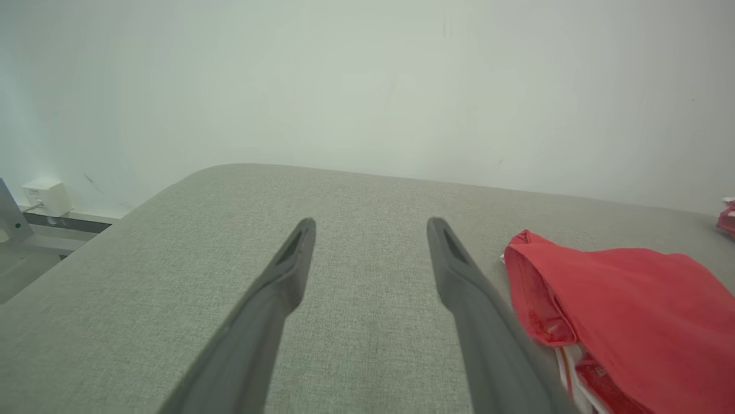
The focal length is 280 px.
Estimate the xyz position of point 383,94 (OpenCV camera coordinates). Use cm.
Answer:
(3.8, -22.0, 59.1)

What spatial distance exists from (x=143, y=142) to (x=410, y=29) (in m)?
0.67

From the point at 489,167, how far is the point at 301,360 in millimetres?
592

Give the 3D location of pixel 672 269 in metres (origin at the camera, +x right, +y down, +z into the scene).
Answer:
(0.286, 0.066, 0.246)

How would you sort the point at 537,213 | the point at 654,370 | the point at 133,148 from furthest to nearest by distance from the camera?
the point at 133,148 → the point at 537,213 → the point at 654,370

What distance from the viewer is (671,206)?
665 millimetres

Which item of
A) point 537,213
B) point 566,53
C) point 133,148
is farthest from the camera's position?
point 133,148

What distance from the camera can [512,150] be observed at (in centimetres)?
63.0

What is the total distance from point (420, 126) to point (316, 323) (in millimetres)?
497

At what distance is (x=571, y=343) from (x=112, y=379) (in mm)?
317

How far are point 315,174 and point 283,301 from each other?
40.7 centimetres

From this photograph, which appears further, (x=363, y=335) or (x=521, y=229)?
(x=521, y=229)

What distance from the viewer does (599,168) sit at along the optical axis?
25.05 inches

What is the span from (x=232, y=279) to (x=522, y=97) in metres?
0.62

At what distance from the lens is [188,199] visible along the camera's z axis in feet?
1.27

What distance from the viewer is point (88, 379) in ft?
0.57

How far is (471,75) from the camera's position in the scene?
22.23 inches

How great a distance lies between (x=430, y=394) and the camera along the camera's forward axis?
0.18 metres

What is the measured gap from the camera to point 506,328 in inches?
2.56

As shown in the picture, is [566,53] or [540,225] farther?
[566,53]

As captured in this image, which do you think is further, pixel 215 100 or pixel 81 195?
pixel 81 195

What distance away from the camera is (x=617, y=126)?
1.941ft

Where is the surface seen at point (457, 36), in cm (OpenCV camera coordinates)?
(17.8, -31.2, 53.4)
